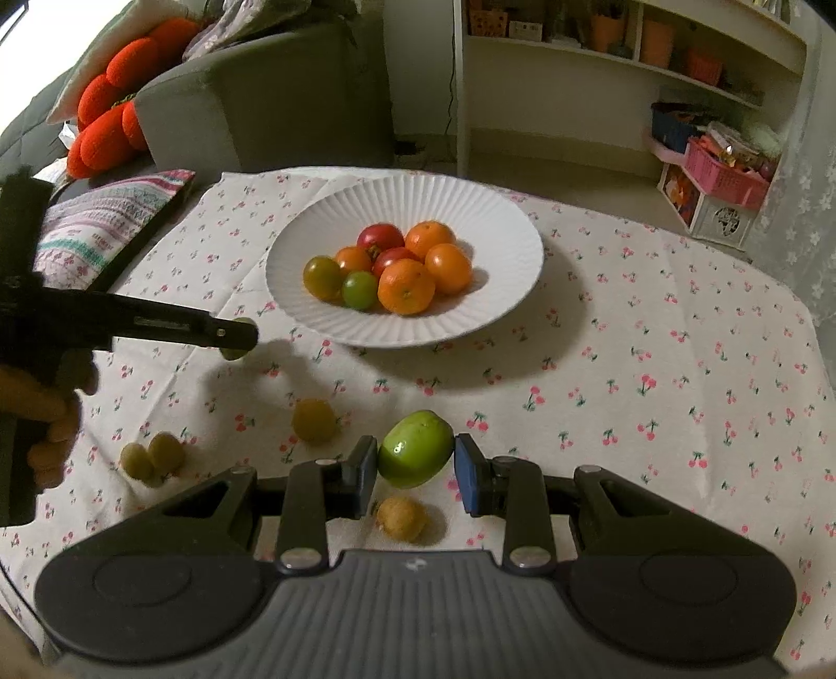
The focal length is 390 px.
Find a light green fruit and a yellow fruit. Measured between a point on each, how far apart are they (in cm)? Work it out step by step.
Light green fruit: at (417, 449), depth: about 13.2 cm
Yellow fruit: at (314, 421), depth: about 21.9 cm
Gap in the image plane: about 6.0 cm
Depth gap = 21.9 - 13.2 = 8.7 cm
Total distance = sqrt(gap in the image plane^2 + depth gap^2) = sqrt(6.0^2 + 8.7^2) = 10.6 cm
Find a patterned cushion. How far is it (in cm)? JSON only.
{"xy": [105, 220], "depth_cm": 36.3}
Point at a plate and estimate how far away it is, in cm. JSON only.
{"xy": [408, 194], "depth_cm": 34.4}
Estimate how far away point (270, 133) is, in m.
0.50
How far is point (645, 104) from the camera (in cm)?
92.0
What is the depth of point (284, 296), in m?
0.26
